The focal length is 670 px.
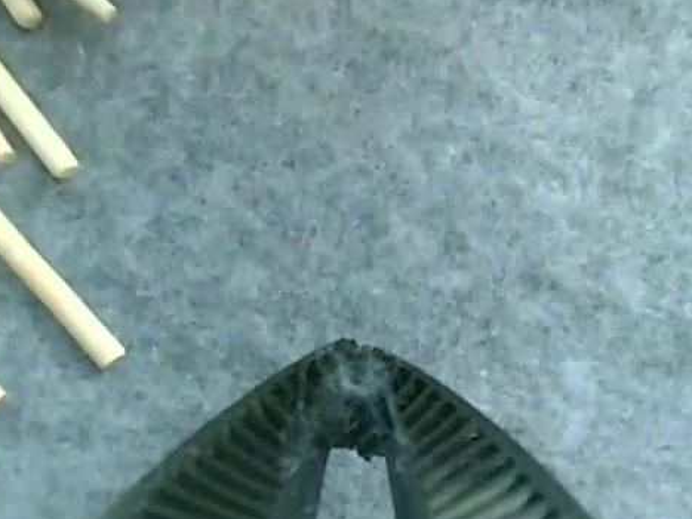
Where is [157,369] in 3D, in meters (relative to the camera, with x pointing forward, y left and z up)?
(0.140, 0.038, -0.022)

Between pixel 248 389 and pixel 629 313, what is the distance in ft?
0.26

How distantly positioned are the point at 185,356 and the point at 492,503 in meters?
0.07

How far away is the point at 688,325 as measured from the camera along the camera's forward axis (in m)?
0.13

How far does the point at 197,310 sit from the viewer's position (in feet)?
0.46

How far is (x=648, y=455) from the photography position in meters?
0.13

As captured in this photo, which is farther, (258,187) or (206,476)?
(258,187)

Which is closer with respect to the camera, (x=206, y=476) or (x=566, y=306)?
(x=206, y=476)

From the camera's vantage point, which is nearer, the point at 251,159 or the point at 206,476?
the point at 206,476

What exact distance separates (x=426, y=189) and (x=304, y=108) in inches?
1.24

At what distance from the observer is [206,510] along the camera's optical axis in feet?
0.29

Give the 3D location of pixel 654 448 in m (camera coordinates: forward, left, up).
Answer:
(0.130, -0.061, -0.038)

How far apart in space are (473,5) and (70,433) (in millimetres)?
123

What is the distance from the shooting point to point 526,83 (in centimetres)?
14.1

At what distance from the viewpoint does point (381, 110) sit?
143mm

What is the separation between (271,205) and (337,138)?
2.0cm

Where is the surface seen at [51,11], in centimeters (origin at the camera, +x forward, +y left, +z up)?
(15.1, 6.4, 5.5)

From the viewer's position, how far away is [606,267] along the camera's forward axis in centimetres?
13.5

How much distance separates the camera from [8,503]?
13.9 cm

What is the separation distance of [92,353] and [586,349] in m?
0.10

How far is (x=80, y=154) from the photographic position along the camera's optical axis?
0.15 meters
